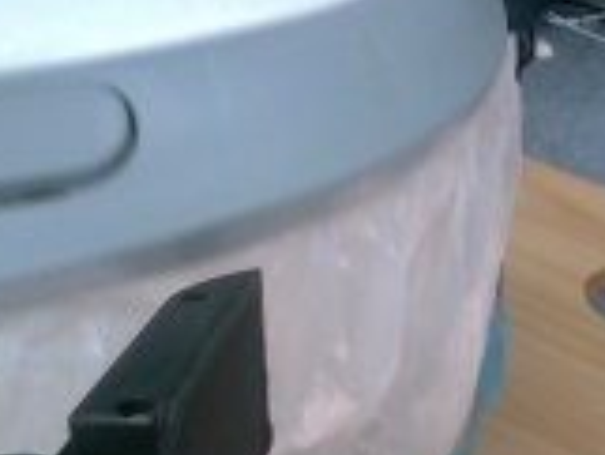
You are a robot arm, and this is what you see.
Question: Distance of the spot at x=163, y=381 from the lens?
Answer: 7.1 centimeters.

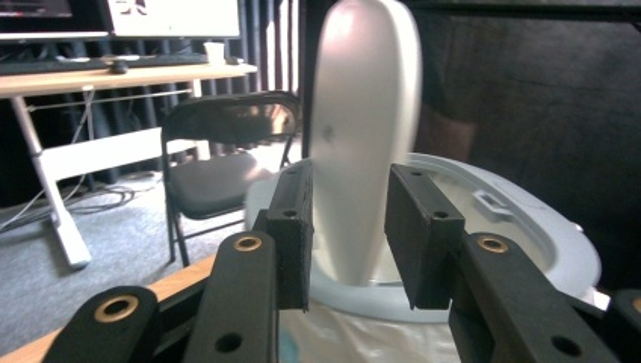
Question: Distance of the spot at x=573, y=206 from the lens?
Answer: 113.1 centimeters.

